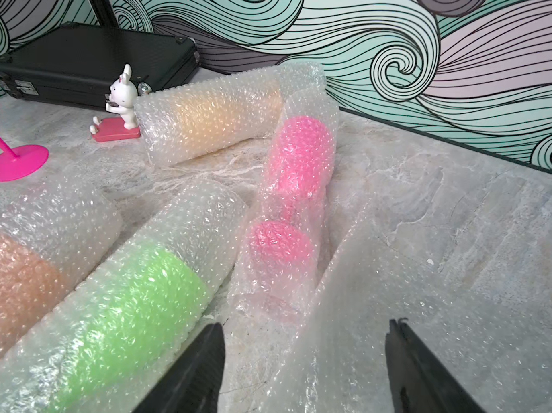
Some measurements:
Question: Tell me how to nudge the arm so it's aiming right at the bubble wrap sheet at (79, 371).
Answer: left by 15.4 cm, then down by 10.5 cm

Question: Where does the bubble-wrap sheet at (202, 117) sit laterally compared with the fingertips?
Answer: left by 14.5 cm

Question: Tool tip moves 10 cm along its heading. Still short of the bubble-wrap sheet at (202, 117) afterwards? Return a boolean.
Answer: true

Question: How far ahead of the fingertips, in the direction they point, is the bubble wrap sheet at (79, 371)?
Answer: approximately 5.0 cm

